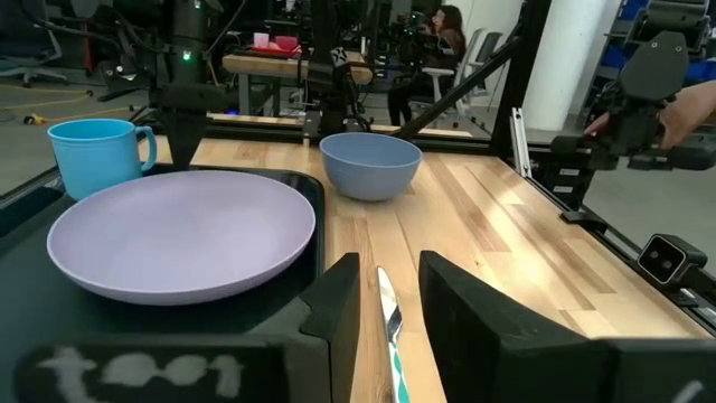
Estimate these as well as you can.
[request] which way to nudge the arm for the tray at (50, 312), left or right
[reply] Left.
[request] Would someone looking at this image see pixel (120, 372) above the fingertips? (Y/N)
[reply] N.
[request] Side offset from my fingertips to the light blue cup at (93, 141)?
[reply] Left by 0.309 m.
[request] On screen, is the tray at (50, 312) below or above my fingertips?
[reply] Below.
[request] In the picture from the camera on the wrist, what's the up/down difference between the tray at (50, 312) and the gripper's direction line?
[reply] Down by 0.125 m.
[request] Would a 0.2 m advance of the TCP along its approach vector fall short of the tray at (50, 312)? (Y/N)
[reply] N.
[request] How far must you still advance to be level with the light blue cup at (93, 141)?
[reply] 0.301 m.
